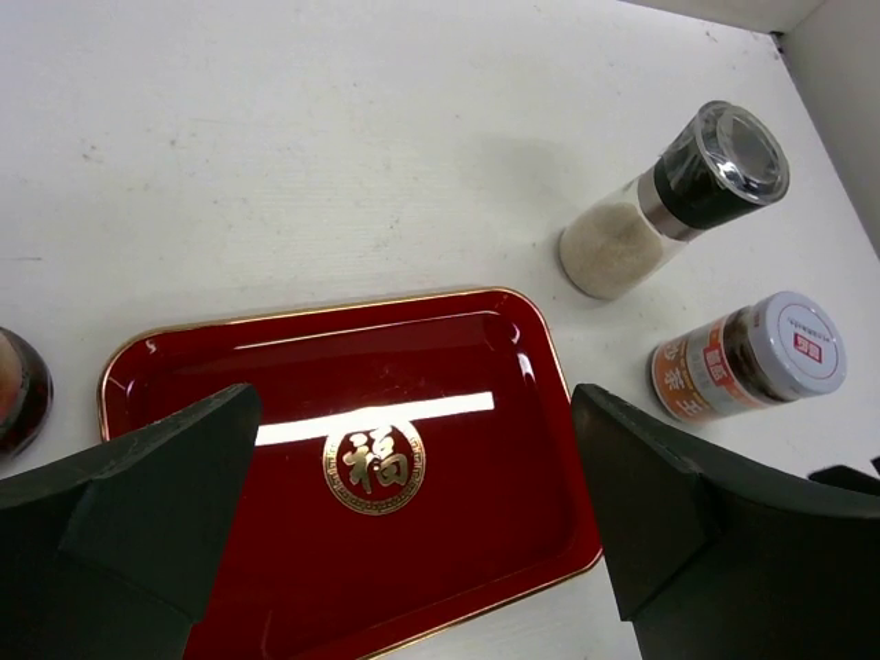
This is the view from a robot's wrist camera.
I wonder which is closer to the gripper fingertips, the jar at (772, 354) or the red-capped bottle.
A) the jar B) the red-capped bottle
B
